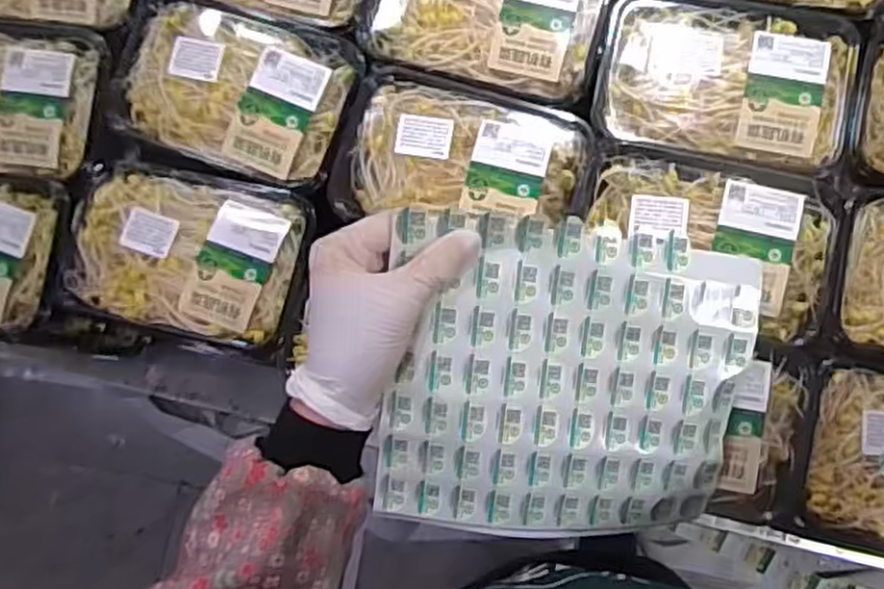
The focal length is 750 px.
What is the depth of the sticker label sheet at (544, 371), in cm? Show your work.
Endpoints: (397, 371), (744, 371)
Actual size ≈ 20.0 cm
Apparent size = 744 − 397 = 347 px
Depth = focal length × actual size / apparent size = 750 × 20.0 / 347 = 43.2 cm
